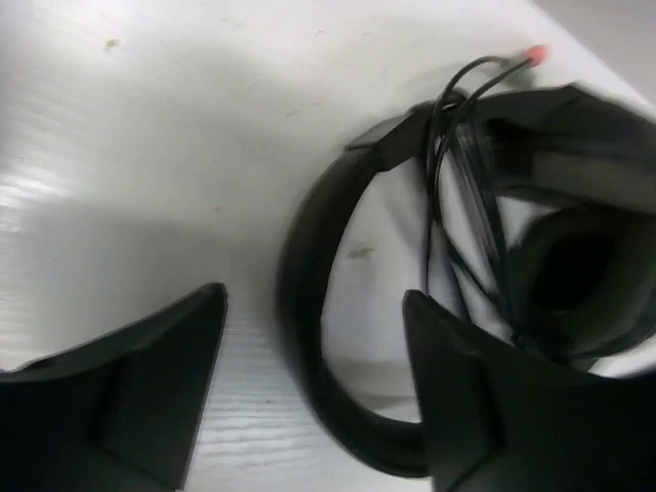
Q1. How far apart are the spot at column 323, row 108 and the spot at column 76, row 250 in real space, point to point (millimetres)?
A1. 100 millimetres

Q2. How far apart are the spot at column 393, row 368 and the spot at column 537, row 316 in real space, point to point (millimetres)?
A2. 140 millimetres

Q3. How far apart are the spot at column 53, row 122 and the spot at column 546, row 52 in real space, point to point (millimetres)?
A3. 222 millimetres

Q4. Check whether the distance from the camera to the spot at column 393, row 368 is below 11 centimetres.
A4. yes

